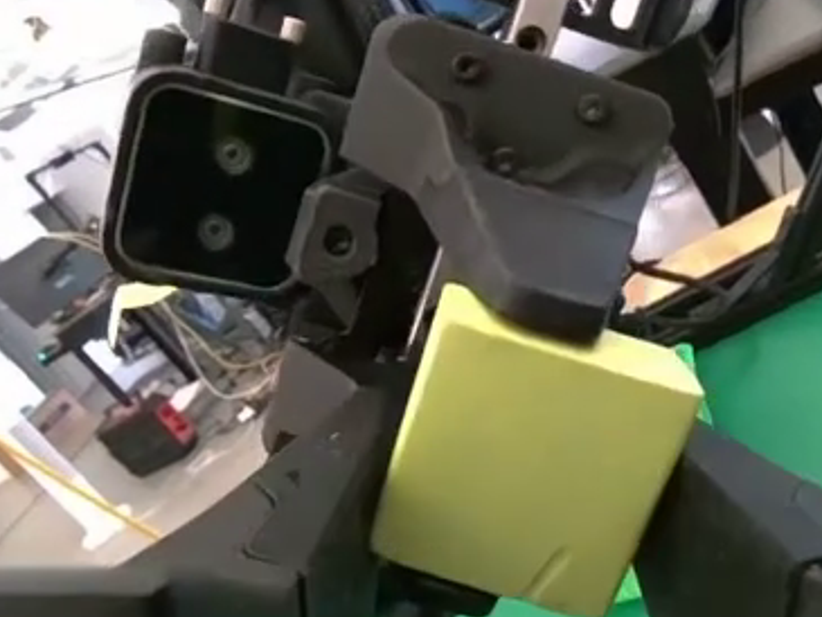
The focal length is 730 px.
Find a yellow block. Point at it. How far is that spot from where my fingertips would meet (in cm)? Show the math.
Where the fingertips would meet: pixel (497, 434), depth ≈ 11.0 cm
Yellow block: pixel (546, 422), depth ≈ 8.2 cm
Forward = object depth - fingertip depth = 8.2 - 11.0 = -2.8 cm
Right of the fingertips ≈ 0.3 cm
Down from the fingertips ≈ -0.6 cm
Total distance = √(forward² + right² + down²) = √((-2.8)² + 0.3² + (-0.6)²) = 2.9 cm
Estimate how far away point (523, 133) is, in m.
0.135
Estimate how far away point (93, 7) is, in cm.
469.1
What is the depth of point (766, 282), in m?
0.525
